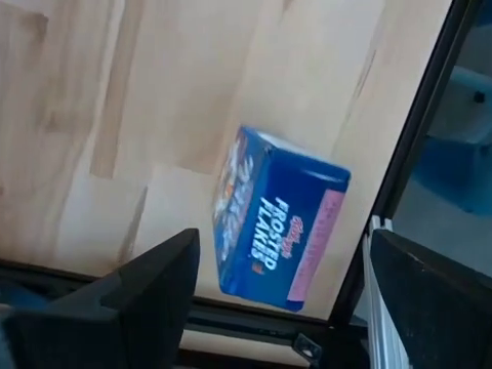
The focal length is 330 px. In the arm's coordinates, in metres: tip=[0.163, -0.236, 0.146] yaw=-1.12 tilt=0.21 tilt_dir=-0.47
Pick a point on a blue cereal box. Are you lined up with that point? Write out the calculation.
Blue cereal box: pixel (281, 190)
Where the gripper would land: (268, 213)
Offset right in the picture ≈ 0.005 m
Offset up in the picture ≈ 0.010 m
Picture right, in the arm's axes = (cos(yaw), sin(yaw)) = (cos(-1.12), sin(-1.12)) = (0.436, -0.900)
Picture up, in the arm's axes = (-sin(yaw), cos(yaw)) = (0.900, 0.436)
Move = offset right × picture right + offset up × picture up = 0.005 × (0.436, -0.900) + 0.010 × (0.900, 0.436) = (0.011, 0.000) m
New position = tip + move = (0.163, -0.236) + (0.011, 0.000) = (0.174, -0.236) m
Distance to move = √(0.011² + 0.000²) = 0.011 m
Lined up (within 0.02 m)? 0.011 < 0.02, so yes
